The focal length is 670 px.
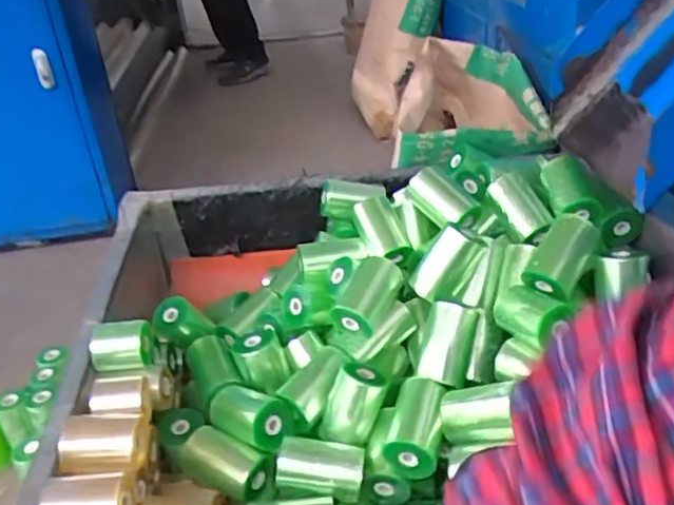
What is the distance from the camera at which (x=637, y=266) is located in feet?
2.837

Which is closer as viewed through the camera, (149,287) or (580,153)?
(580,153)

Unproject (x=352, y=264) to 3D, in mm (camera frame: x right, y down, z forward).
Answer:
(25, 18, 1040)

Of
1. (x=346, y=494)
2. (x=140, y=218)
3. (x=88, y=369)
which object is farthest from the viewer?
(x=140, y=218)

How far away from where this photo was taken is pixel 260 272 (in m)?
1.367

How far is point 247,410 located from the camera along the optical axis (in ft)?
2.996

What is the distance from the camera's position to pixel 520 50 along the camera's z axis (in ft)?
4.661

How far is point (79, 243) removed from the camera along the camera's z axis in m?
1.909

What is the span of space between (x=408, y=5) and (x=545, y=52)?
2.590 ft

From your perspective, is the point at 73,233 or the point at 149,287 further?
the point at 73,233

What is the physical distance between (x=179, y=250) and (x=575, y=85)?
780 mm

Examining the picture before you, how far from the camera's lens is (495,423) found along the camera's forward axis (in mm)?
808

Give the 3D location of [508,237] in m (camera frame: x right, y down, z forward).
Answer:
(0.267, -0.023, 1.029)

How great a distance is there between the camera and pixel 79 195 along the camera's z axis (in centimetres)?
180.0

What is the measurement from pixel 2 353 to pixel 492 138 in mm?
1145

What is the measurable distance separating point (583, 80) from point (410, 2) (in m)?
1.148

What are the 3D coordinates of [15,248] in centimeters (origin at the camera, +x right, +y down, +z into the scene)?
(-88.9, -1.3, 187.5)

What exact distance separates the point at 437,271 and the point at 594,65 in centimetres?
39.5

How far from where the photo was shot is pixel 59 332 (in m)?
1.473

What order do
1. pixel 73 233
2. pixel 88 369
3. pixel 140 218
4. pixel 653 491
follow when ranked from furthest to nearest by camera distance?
pixel 73 233, pixel 140 218, pixel 88 369, pixel 653 491

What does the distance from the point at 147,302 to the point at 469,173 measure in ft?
2.256

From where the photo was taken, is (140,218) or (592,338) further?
(140,218)

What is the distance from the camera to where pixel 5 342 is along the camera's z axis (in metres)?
1.505
